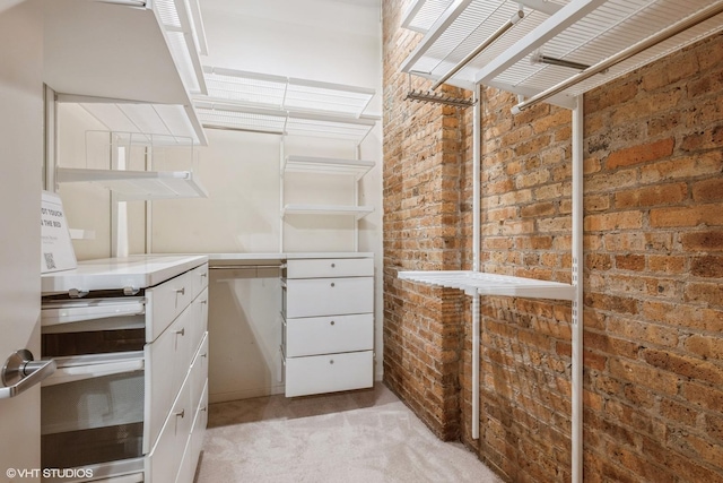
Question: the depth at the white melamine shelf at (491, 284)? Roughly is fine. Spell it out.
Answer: One hundred twenty-seven centimetres.

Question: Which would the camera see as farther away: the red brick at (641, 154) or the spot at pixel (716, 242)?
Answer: The red brick at (641, 154).

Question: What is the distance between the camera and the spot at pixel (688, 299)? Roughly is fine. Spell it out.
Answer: Ninety-seven centimetres.

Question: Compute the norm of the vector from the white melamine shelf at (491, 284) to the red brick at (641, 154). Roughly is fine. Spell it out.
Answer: Fifty-two centimetres.

